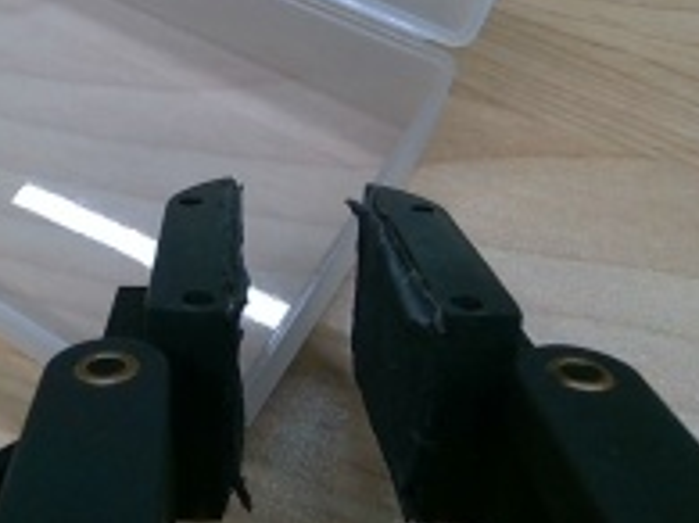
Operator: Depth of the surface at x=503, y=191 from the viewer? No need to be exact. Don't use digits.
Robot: One hundred thirty-six millimetres
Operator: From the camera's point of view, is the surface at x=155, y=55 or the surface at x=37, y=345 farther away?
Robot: The surface at x=155, y=55
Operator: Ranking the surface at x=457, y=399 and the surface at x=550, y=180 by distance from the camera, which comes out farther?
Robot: The surface at x=550, y=180
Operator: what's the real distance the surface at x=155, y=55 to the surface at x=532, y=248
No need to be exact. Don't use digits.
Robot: Seventy-six millimetres
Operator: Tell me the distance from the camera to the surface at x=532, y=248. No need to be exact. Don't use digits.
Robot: One hundred thirty-one millimetres
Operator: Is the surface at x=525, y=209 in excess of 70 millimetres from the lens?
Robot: Yes
